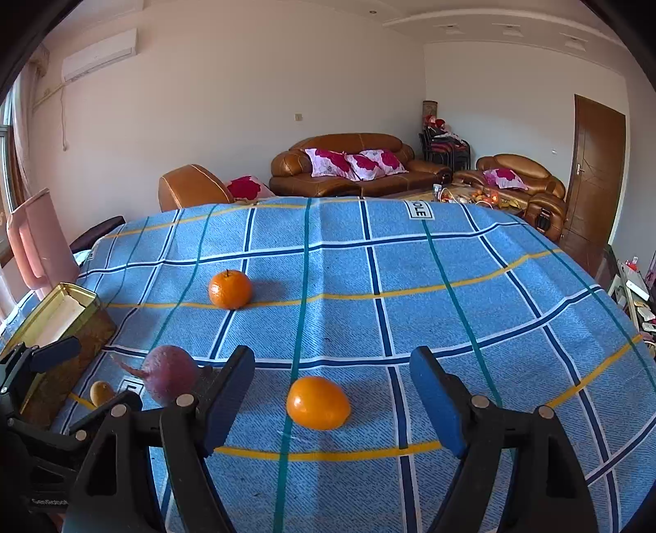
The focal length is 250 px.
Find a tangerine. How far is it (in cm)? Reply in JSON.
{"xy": [230, 289], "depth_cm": 24.5}
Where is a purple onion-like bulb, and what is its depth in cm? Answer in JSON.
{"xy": [170, 375], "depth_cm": 13.6}
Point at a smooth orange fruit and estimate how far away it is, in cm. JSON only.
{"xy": [317, 403], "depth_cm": 14.0}
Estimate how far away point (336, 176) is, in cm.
218.2
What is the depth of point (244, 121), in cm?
209.2
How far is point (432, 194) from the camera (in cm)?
169.0
